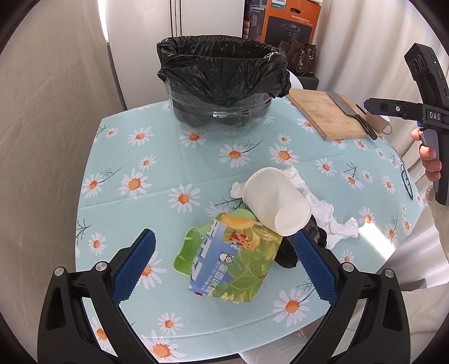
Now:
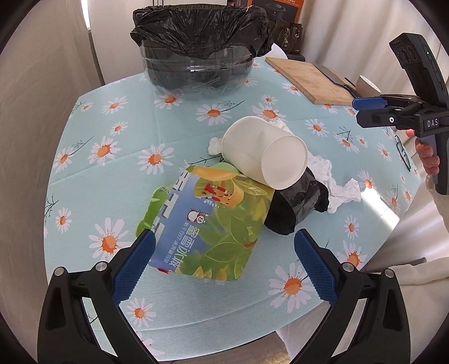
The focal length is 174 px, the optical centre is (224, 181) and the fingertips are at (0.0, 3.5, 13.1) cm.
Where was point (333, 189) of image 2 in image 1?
[334, 228]
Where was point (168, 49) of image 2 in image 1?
[196, 96]
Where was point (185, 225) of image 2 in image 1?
[218, 264]
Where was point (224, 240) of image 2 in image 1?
[244, 274]
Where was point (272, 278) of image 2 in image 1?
[276, 300]
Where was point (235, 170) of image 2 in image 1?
[253, 217]
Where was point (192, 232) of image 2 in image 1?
[223, 269]
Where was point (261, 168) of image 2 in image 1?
[274, 222]
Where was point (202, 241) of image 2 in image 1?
[229, 275]
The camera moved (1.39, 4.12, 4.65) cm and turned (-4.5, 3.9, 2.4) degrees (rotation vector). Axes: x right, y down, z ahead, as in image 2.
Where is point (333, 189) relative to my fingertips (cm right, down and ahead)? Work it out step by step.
Match in image 1: (334, 228)
Lens distortion: too large to triangulate
Depth ≈ 22.4 cm
Right of the camera ≈ 16.6 cm
Down from the camera ≈ 1.2 cm
From the fingertips = (right, down, depth) − fingertips = (16.6, 1.2, 22.4) − (0.0, 3.5, 13.1) = (16.6, -2.3, 9.3) cm
Would the fingertips close on that exact spot? no
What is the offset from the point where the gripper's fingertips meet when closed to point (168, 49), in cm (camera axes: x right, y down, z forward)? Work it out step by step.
Match in image 1: (196, 96)
Lens distortion: too large to triangulate
Depth ≈ 18.9 cm
Right of the camera ≈ -8.1 cm
Down from the camera ≈ -19.6 cm
From the fingertips = (right, down, depth) − fingertips = (-8.1, -19.6, 18.9) − (0.0, 3.5, 13.1) = (-8.1, -23.1, 5.8) cm
Would the fingertips close on that exact spot? no
